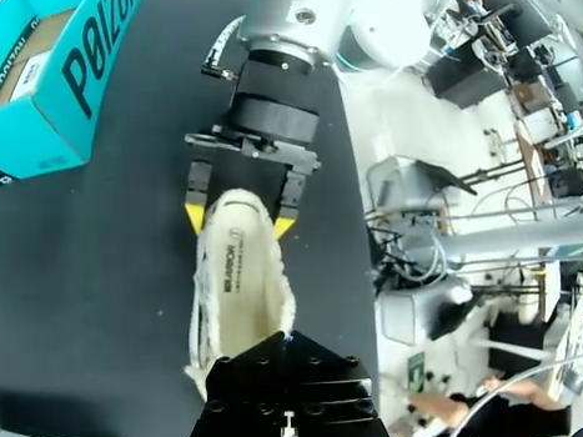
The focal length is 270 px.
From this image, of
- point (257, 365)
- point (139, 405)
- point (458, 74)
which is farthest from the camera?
point (458, 74)

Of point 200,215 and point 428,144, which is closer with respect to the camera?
point 200,215

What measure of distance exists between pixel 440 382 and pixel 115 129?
2.057m

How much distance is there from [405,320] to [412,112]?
1426mm

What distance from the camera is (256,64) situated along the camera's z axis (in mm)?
187

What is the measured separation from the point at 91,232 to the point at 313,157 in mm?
267

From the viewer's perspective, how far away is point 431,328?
3.108 feet

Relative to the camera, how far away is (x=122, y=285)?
25.0 centimetres

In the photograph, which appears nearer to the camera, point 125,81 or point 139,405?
point 139,405

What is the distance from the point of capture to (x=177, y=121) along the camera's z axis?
0.307 meters

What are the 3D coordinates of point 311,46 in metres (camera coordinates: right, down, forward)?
(0.017, -0.142, 0.185)

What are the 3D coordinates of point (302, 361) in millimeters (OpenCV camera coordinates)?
(4, 50, 84)

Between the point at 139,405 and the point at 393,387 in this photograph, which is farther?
the point at 393,387

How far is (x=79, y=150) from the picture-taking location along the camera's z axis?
225 millimetres

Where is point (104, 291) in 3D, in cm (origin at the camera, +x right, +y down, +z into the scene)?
(-21.6, 7.9, 23.9)

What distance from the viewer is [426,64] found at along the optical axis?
1623mm

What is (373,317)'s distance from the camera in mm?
362

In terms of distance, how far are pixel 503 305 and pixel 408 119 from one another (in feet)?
5.545

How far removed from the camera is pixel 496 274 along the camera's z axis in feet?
5.625

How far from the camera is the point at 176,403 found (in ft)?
0.785

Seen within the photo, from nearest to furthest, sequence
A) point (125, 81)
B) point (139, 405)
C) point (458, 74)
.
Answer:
1. point (139, 405)
2. point (125, 81)
3. point (458, 74)

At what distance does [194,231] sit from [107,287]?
0.126 meters

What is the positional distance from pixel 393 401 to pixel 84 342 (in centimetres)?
153.0
